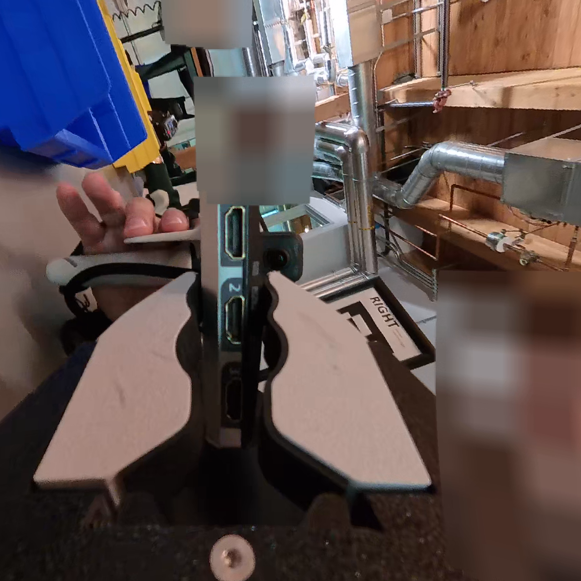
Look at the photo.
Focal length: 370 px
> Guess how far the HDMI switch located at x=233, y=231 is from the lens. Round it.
approximately 11cm
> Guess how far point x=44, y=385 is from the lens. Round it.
approximately 7cm
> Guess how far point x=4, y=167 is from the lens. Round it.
approximately 26cm
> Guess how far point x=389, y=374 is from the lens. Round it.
approximately 9cm
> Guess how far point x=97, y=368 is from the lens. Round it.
approximately 8cm
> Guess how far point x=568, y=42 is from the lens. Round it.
approximately 275cm
